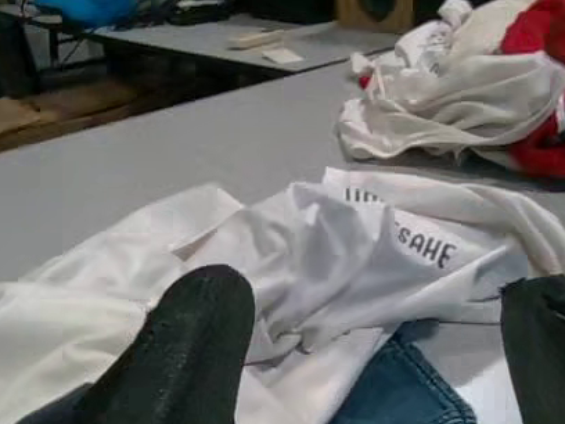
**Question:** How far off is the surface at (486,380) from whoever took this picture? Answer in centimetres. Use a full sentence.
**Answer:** The camera is separated from the surface at (486,380) by 28 centimetres.

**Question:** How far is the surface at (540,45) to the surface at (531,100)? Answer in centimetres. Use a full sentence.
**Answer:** Measured in 3D, the distance from the surface at (540,45) to the surface at (531,100) is 9 centimetres.

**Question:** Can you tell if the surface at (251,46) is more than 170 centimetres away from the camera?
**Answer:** No

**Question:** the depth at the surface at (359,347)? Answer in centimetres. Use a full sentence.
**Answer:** The camera sees the surface at (359,347) at a depth of 28 centimetres.

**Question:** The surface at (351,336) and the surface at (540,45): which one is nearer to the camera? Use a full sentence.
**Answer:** The surface at (351,336) and the surface at (540,45) differ in depth, and the closer of them is the surface at (351,336).

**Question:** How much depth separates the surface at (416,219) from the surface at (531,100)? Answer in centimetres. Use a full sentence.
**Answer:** The additional distance from the camera to the surface at (531,100), beyond the surface at (416,219), is 14 centimetres.

